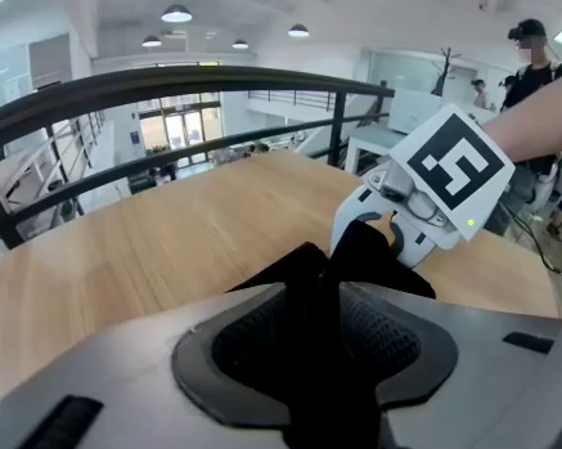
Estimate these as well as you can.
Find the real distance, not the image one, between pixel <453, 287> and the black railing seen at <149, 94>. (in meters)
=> 0.716 m
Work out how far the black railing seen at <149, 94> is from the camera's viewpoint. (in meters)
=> 0.373 m
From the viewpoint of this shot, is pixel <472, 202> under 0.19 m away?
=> Yes
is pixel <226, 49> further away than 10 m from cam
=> No
